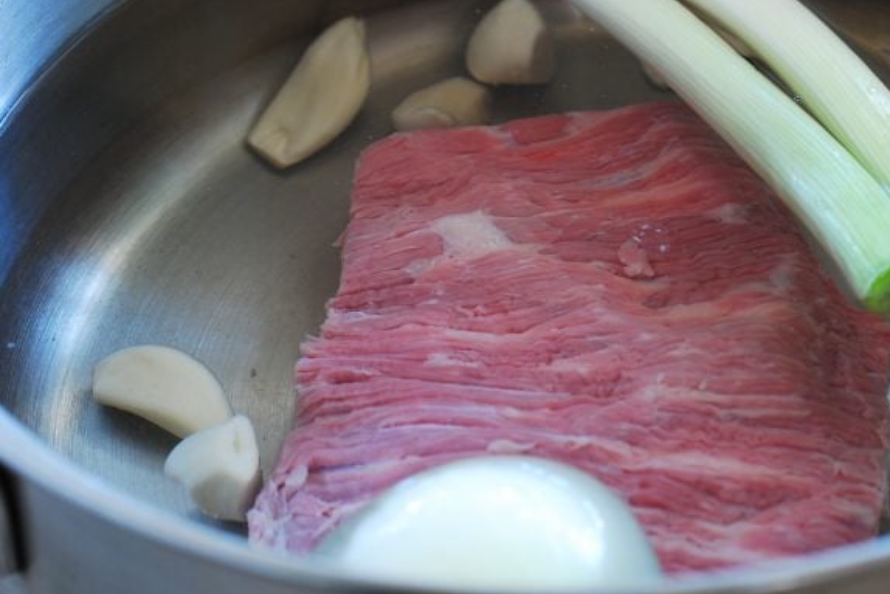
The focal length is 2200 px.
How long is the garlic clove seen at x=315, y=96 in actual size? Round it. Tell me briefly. Maybe 4 cm.
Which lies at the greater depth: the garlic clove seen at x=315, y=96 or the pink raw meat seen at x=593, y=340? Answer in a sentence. The garlic clove is further away.
